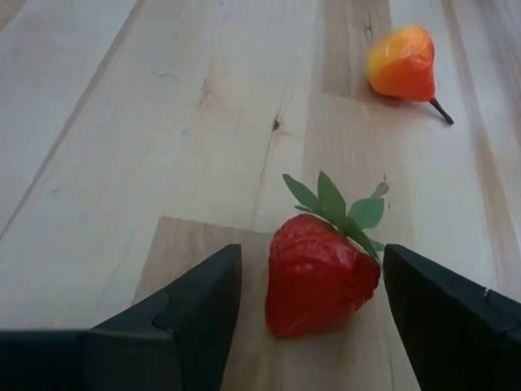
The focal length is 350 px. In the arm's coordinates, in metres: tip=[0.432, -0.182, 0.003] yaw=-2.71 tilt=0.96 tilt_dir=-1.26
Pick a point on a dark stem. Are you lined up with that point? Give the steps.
Dark stem: pixel (442, 111)
Where the gripper would land if lowered vertically: (319, 260)
Gap right in the image ~ 0.063 m
Gap up in the image ~ 0.080 m
Image right, in the arm's axes = (cos(yaw), sin(yaw)) = (cos(-2.71), sin(-2.71)) = (-0.908, -0.418)
Image up, in the arm's axes = (-sin(yaw), cos(yaw)) = (0.418, -0.908)
Move = gap right * image right + gap up * image up = 0.063 * (-0.908, -0.418) + 0.080 * (0.418, -0.908) = (-0.024, -0.099) m
Goal = tip + move = (0.432, -0.182) + (-0.024, -0.099) = (0.408, -0.281) m
Distance to move = sqrt((-0.024)**2 + (-0.099)**2) = 0.102 m
Lined up (within 0.02 m)? 0.102 >= 0.02, so no
